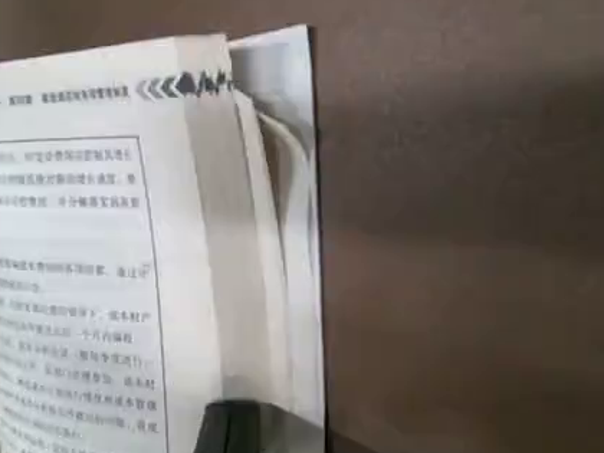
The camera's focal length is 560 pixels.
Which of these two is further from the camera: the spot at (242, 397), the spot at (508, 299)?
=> the spot at (242, 397)
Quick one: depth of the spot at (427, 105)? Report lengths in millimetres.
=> 109 mm
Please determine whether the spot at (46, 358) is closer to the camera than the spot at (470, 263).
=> no
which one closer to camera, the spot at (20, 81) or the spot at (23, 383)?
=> the spot at (20, 81)
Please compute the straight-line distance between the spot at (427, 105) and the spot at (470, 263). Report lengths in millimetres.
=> 32 mm
